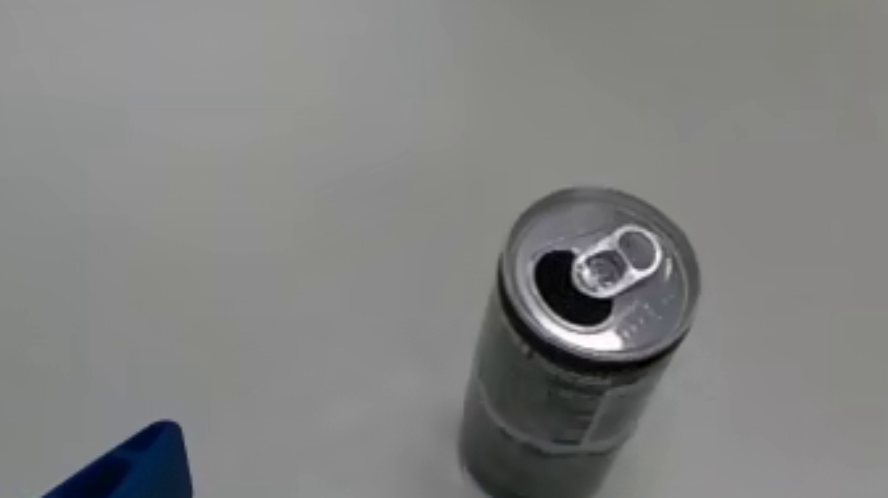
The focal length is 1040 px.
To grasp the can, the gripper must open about 49mm.
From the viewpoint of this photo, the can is 255mm away.
